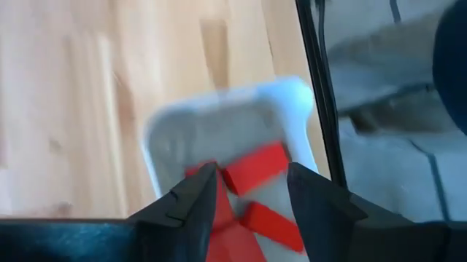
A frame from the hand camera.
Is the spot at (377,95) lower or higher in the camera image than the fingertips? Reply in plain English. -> In the camera image, the spot at (377,95) appears higher than the fingertips.
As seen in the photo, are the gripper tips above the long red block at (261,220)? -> Yes.
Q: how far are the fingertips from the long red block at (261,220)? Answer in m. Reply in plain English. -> The distance separating the long red block at (261,220) from the fingertips is 0.142 m.
